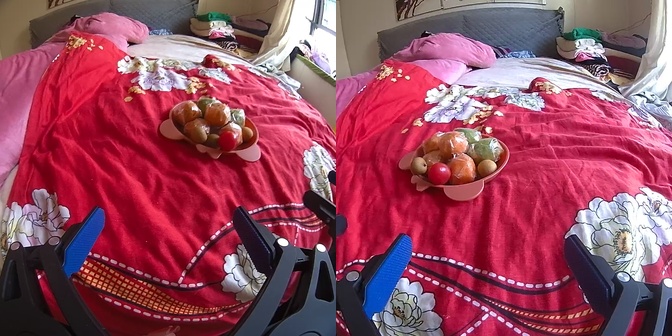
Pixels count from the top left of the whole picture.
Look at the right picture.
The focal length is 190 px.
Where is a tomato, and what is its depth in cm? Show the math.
Location: (439, 173)
Endpoints: (438, 162), (438, 185)
Size in pixels = 185 − 162 = 23 px
True size ≈ 2.7 cm
Depth = focal length × true size / size in pixels = 190 × 2.7 / 23 = 22.3 cm
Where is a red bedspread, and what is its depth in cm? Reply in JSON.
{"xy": [551, 172], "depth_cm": 23.4}
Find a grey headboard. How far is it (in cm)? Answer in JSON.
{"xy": [505, 27], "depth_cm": 146.8}
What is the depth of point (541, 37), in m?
1.492
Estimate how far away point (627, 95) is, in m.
1.098
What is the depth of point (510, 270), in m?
0.158
